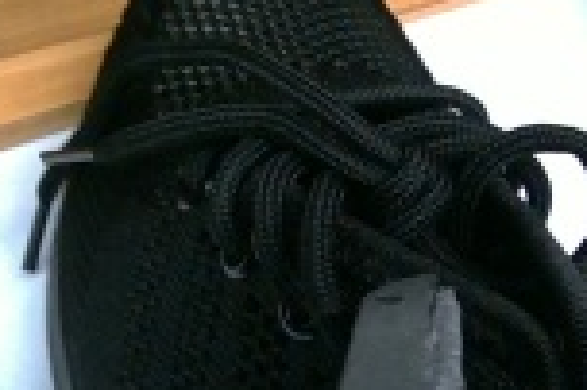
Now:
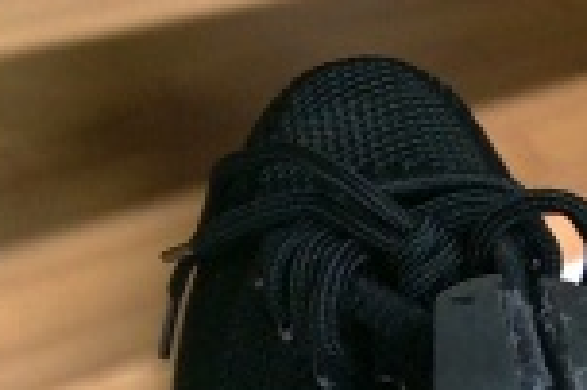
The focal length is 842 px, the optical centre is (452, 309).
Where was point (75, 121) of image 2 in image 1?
out of view
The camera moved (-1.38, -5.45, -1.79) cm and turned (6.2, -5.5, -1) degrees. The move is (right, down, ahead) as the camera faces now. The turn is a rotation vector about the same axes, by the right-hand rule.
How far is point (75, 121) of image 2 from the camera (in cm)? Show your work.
Same point in image 1: out of view, so can't triangulate
Estimated depth ~ 30.3 cm
